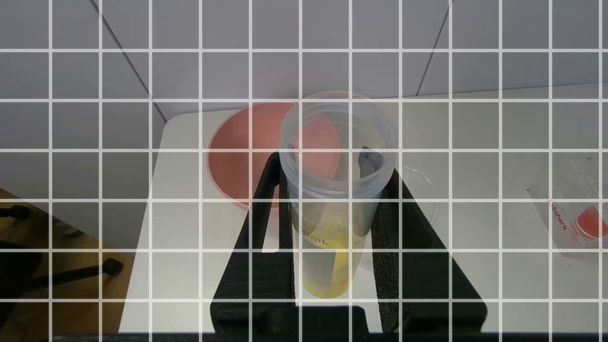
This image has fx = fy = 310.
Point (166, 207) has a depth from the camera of 40.2 centimeters.
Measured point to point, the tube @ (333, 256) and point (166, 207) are 34.1 centimeters apart.
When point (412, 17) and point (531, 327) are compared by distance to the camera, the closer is point (531, 327).
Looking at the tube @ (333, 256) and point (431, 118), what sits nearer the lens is the tube @ (333, 256).
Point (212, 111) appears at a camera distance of 47.9 centimeters.
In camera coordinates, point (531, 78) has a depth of 46.6 centimeters.
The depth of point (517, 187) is 39.1 centimeters.
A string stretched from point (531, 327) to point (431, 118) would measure 28.1 centimeters.
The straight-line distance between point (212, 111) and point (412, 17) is 31.0 centimeters.
